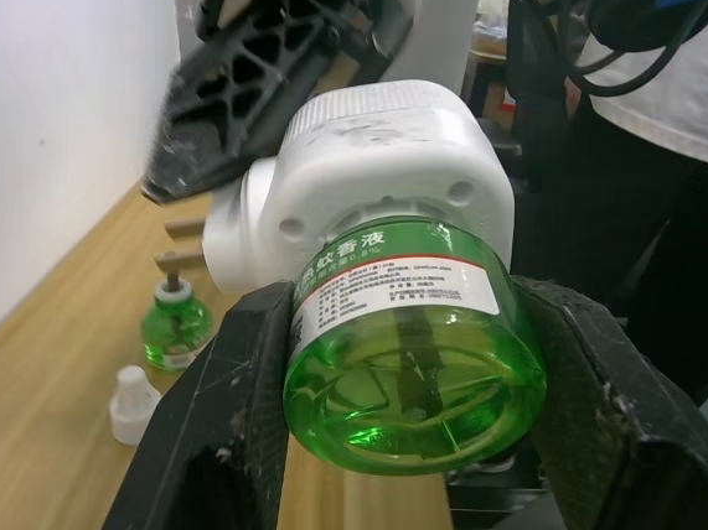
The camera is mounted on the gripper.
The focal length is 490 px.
How far is point <244, 39> to point <484, 364>? [cm] Spell it out.

Ten centimetres.

Give the depth of point <468, 386> relative to the camera. [cm] Spell it out.

Seven centimetres.

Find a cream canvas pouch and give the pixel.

Not in this picture.

Give the pixel coordinates of the small white cap.

<132, 401>

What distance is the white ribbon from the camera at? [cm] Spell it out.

Not in frame.

